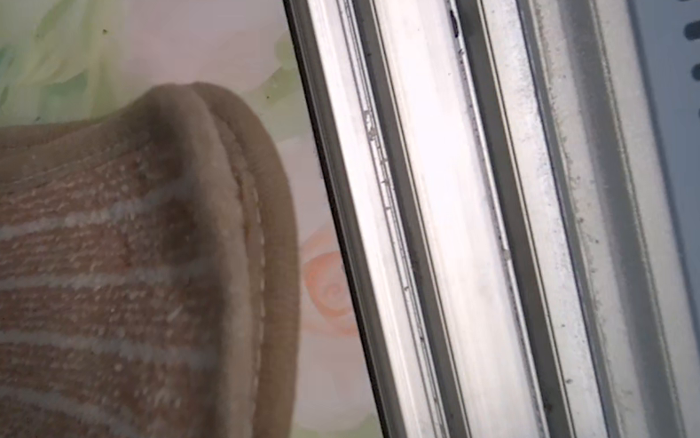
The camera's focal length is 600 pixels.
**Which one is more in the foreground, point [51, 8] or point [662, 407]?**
Point [51, 8].

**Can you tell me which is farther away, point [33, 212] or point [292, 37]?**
Point [292, 37].

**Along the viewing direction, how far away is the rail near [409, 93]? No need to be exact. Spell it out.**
Eighteen centimetres.

